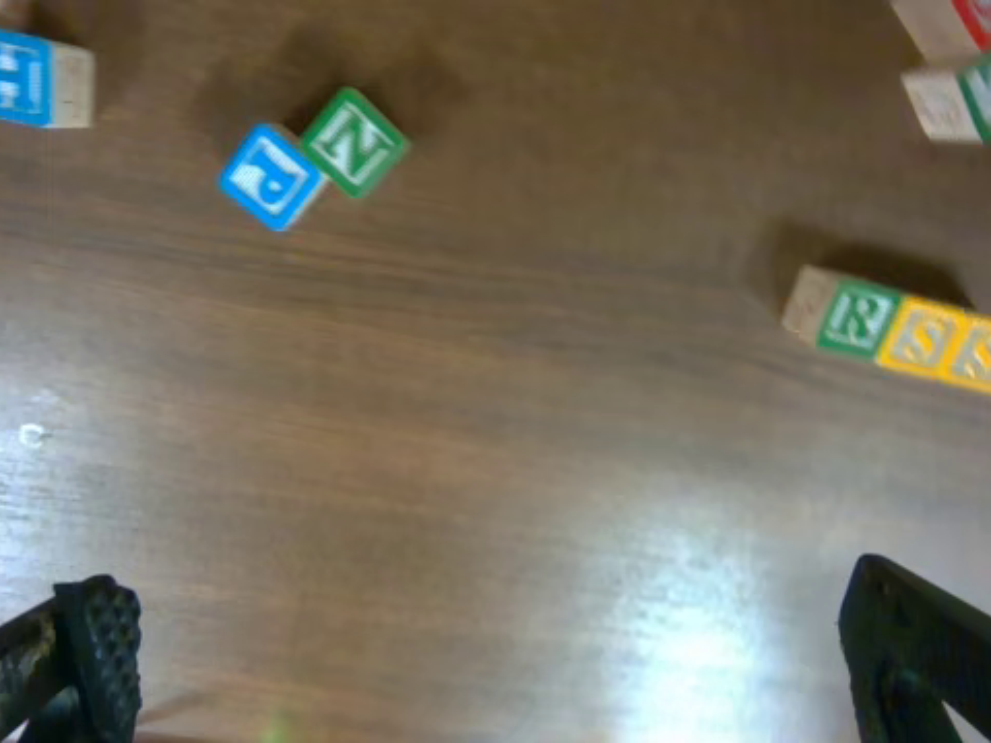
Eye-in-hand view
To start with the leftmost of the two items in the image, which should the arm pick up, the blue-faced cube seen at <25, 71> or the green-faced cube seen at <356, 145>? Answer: the blue-faced cube
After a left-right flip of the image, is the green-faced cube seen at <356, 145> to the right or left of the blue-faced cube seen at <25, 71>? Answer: left
